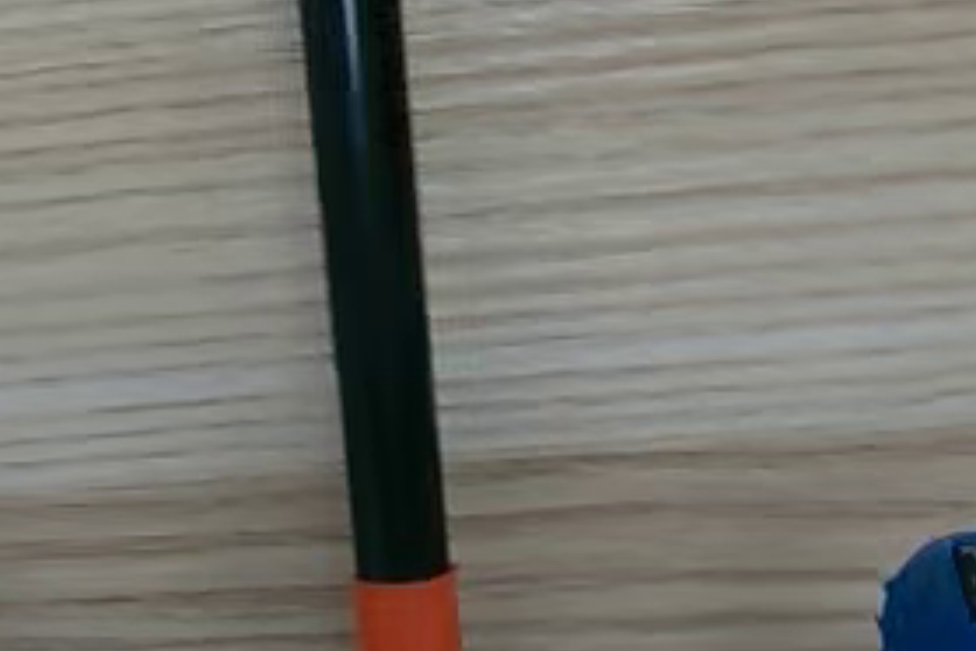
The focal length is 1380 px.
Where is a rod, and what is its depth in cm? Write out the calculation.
Location: (369, 229)
Edge pixels: (350, 506), (441, 497)
Size in pixels = √((441 - 350)² + (506 - 497)²) = 91 px
Real size ≈ 1.1 cm
Distance from the camera = focal length · real size / size in pixels = 1380 · 1.1 / 91 = 16.7 cm
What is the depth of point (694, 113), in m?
0.172
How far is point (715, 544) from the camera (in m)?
0.190
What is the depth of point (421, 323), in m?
0.159
